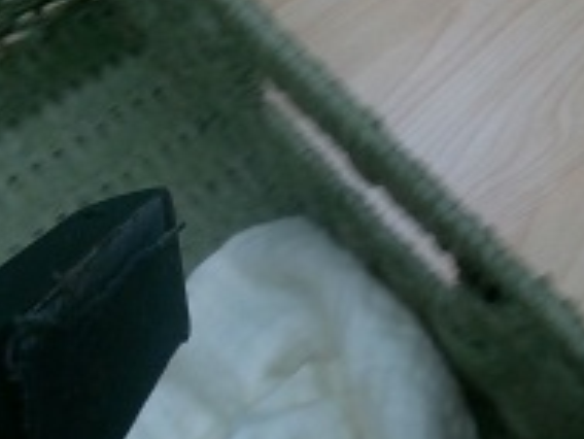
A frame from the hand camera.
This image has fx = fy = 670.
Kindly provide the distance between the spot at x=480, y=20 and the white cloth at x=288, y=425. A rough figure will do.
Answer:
I get 8 in.
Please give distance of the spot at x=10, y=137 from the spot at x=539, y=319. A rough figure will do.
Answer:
approx 10 in
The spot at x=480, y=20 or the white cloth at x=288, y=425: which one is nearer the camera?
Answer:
The white cloth at x=288, y=425 is in front.
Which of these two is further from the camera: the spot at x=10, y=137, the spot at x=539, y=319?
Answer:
The spot at x=10, y=137 is the more distant one.
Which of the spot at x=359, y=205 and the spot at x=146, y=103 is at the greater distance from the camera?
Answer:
The spot at x=146, y=103.
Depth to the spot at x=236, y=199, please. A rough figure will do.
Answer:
The depth is 11 in.
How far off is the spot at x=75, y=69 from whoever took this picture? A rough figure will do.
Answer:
Approximately 12 in.
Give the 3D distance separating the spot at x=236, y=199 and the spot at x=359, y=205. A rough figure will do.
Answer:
Around 4 in.
